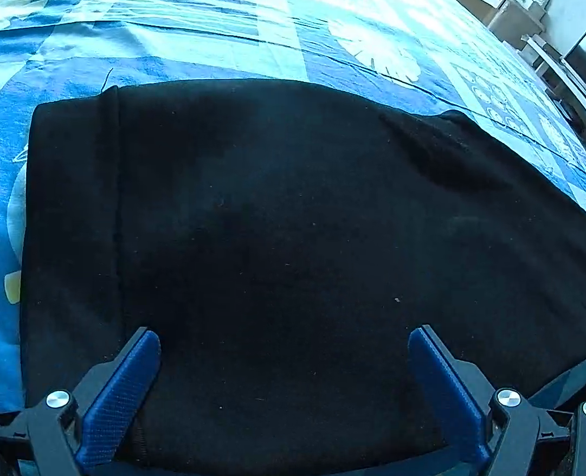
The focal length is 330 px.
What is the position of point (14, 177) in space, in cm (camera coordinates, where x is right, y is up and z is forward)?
(-13.6, 3.0, 11.9)

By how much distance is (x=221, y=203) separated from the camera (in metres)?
0.125

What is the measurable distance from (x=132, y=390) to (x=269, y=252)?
0.222 feet

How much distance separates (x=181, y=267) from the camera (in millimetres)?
112

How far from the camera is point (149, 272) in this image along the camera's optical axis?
0.109 metres

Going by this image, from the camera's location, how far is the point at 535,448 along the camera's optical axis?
47mm

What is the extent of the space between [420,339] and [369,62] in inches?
11.39

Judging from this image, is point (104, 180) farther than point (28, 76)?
No

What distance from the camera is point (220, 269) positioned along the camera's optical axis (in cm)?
11.5

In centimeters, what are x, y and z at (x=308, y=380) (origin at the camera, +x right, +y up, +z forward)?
(0.5, -4.9, 10.7)

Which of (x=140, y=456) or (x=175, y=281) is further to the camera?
(x=175, y=281)

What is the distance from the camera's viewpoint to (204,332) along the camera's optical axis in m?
0.105

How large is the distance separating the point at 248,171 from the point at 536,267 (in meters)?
0.212

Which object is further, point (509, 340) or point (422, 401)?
point (509, 340)

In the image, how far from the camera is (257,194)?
13.1 centimetres

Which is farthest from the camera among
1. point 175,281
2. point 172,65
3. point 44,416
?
point 172,65

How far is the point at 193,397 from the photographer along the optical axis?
0.305 ft

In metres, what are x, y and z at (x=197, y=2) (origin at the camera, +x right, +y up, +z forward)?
(-0.093, 0.234, 0.260)

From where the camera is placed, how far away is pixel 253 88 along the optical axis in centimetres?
15.6

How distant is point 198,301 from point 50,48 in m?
0.233

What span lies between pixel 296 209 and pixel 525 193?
0.232 m

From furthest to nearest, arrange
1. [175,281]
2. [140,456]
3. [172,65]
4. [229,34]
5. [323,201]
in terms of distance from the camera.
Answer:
[229,34] > [172,65] > [323,201] > [175,281] > [140,456]

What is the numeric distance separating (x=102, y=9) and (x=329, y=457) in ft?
1.181
